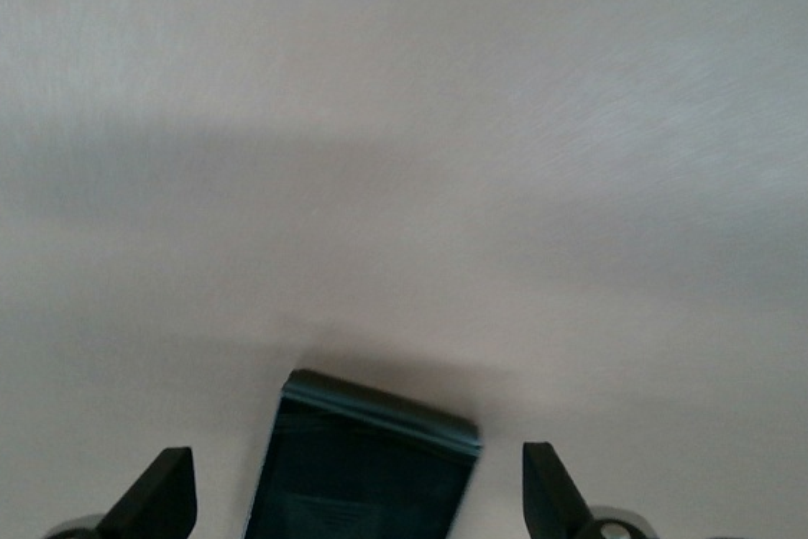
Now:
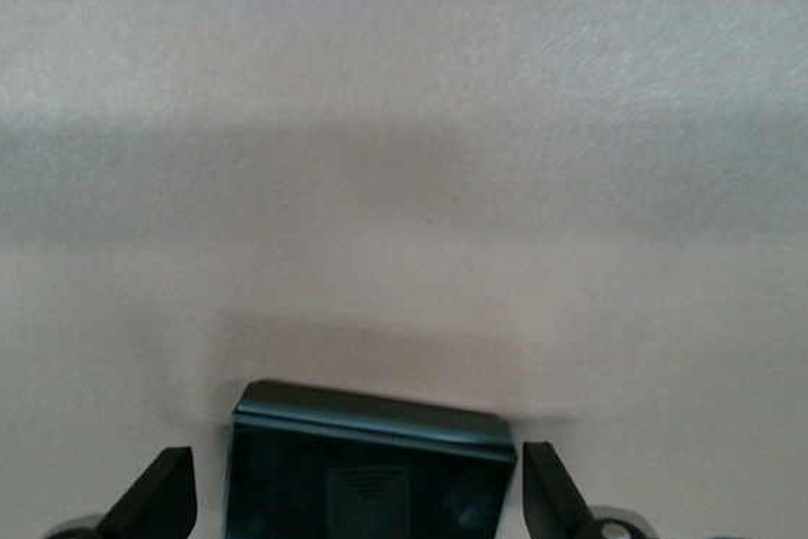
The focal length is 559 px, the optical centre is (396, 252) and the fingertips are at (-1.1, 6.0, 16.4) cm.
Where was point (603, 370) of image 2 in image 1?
[574, 400]
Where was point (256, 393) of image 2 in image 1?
[299, 377]
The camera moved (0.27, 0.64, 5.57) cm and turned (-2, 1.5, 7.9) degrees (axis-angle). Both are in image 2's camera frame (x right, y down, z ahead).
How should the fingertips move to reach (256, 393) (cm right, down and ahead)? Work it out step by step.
In image 1: (299, 377)
Lens distortion: small
With the camera's turn undone = (299, 377) rotated by (2, -1.5, -7.9) degrees = (301, 370)
Disparity in x = 301 - 256 = 45 px
Pixels from centre = 301 - 396 = -95 px
Depth = (focal length * move right - pixels from centre * move ahead) / disparity = (559 * 0.27 - (-95) * 5.57) / 45 = (150.93 - (-529.15)) / 45 = 680.08 / 45 = 15.1 cm
Right of the camera = (x - centre x) * depth / focal length = (256 - 396) * 15.1 / 559 = -3.8 cm
Down from the camera = (y - centre y) * depth / focal length = (393 - 252) * 15.1 / 559 = 3.8 cm
Offset = (right, down, depth) - fingertips = (-3.8, 3.8, 15.1) - (-1.1, 6.0, 16.4) = (-2.7, -2.2, -1.3) cm
Would the fingertips close on that exact spot? no
